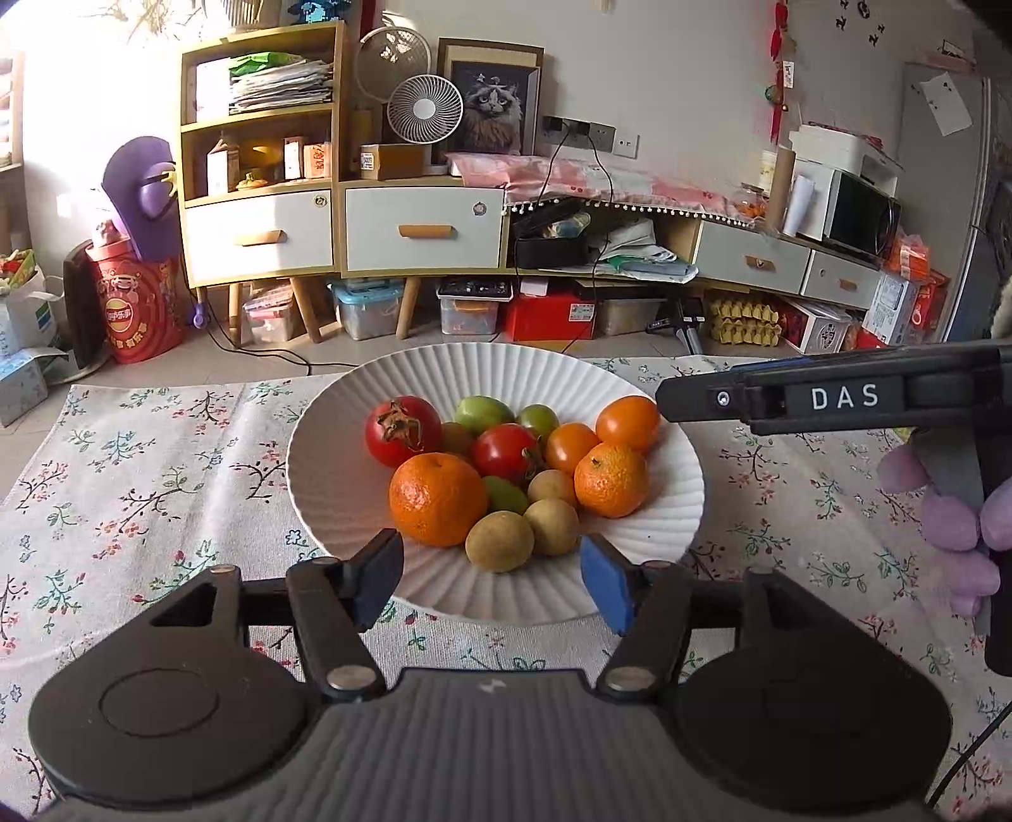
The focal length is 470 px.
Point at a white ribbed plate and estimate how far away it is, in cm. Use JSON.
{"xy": [335, 484], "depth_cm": 21.5}
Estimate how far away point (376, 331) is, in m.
1.159
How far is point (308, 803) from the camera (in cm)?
3.6
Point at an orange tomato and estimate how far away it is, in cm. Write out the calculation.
Position in the image: (630, 420)
Edge pixels: (600, 413), (658, 428)
Size in the image = sqrt((658 - 600)**2 + (428 - 413)**2) = 60 px
Actual size ~ 3.3 cm
Distance = focal length * actual size / size in the image = 470 * 3.3 / 60 = 25.9 cm
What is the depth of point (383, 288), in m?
1.129
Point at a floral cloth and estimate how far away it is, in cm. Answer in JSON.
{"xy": [149, 486], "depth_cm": 23.3}
